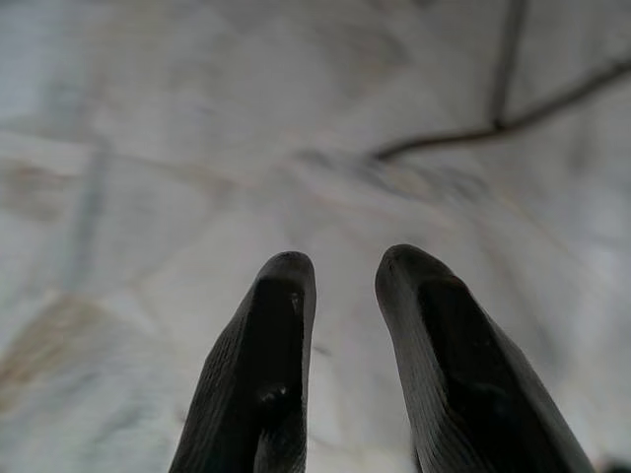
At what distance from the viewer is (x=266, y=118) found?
2.838 ft

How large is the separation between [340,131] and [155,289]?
1.630 feet

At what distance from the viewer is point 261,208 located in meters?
0.82

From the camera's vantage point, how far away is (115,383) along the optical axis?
782 millimetres

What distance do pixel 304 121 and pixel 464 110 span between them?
1.092 feet

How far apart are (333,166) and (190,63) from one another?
0.43 metres

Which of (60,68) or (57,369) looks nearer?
(57,369)

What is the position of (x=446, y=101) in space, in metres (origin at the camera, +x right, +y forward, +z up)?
(0.262, 0.831, 0.282)

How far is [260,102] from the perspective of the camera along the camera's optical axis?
87.7cm

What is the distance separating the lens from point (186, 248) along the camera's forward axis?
2.675 feet

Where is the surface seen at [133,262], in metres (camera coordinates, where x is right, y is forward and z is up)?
(-0.383, 0.823, -0.053)

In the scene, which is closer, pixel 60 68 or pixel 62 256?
pixel 62 256

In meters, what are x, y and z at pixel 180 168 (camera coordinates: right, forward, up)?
(-0.297, 0.858, 0.145)

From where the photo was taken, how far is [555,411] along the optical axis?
6.4 centimetres

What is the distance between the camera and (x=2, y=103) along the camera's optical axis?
98.0 cm

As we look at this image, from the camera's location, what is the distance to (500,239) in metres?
0.78

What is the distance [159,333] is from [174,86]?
55.3 cm

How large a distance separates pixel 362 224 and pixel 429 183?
15.6 centimetres

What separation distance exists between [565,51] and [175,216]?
0.89m

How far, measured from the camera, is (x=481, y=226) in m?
0.78
